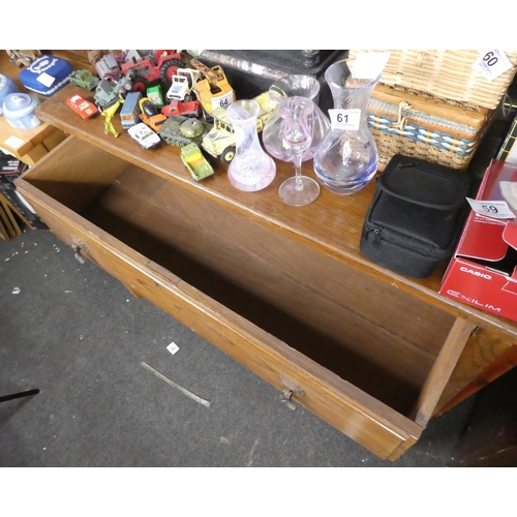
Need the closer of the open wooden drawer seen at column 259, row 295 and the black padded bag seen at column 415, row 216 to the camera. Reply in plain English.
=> Between the black padded bag seen at column 415, row 216 and the open wooden drawer seen at column 259, row 295, the nearer to the camera turns out to be the black padded bag.
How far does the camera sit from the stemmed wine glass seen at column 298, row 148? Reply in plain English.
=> The range from the camera to the stemmed wine glass seen at column 298, row 148 is 958 millimeters.
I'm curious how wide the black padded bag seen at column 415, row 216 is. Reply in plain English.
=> The breadth of the black padded bag seen at column 415, row 216 is about 130 millimeters.
